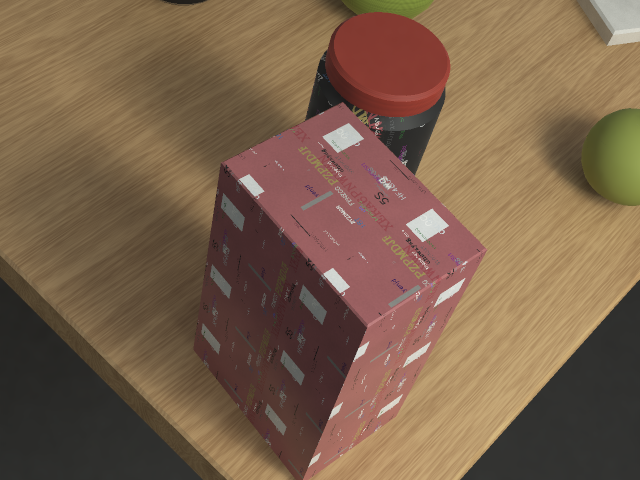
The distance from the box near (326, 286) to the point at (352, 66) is 13.8 cm.
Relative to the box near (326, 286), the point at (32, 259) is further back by 16.7 cm.
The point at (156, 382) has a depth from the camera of 52.3 cm.
